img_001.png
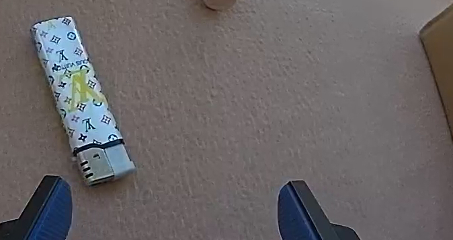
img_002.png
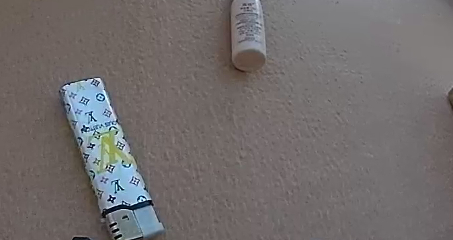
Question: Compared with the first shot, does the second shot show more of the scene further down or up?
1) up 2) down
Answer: 1) up

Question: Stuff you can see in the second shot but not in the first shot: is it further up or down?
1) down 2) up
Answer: 2) up

